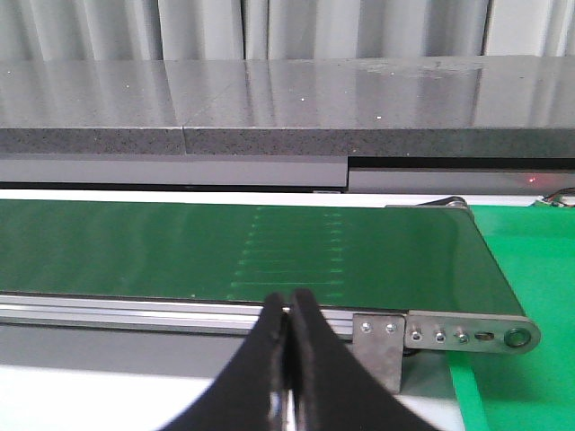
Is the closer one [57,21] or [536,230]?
[536,230]

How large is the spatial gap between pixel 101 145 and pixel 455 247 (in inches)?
18.89

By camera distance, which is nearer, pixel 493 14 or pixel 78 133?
pixel 78 133

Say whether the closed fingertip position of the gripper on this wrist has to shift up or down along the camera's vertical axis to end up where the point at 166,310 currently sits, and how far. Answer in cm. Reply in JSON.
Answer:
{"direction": "down", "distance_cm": 4.2}

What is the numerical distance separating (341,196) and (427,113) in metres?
0.17

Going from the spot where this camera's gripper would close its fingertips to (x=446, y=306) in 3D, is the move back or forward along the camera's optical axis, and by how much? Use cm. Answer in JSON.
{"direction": "forward", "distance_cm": 17.6}

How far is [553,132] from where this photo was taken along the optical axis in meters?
0.54

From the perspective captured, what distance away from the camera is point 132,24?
1160 mm

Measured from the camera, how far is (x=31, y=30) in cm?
120.6

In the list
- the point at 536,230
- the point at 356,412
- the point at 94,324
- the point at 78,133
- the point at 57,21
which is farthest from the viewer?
the point at 57,21

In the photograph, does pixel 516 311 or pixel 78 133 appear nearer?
pixel 516 311

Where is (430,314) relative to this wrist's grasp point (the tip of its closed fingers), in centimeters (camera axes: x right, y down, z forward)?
(9.1, 3.8, 16.9)

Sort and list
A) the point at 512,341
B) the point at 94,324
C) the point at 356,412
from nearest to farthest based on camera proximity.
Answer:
the point at 356,412
the point at 512,341
the point at 94,324

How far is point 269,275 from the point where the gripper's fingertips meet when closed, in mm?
217

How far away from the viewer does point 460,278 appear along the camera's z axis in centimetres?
31.9

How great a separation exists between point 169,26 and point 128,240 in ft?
3.03

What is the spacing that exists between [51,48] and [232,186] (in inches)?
34.57

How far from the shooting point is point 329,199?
0.61 metres

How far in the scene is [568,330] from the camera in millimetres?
364

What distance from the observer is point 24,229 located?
407 mm

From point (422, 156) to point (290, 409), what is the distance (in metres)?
0.51

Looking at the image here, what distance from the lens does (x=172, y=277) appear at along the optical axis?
333 millimetres

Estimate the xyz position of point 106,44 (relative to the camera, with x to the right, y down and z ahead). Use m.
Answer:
(-0.472, -0.425, 1.181)

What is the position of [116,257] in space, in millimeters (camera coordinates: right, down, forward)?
(-136, 42, 360)

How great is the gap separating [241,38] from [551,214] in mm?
887

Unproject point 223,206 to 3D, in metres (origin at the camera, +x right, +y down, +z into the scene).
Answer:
(-0.060, 0.002, 0.435)

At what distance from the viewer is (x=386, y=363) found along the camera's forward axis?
0.31 m
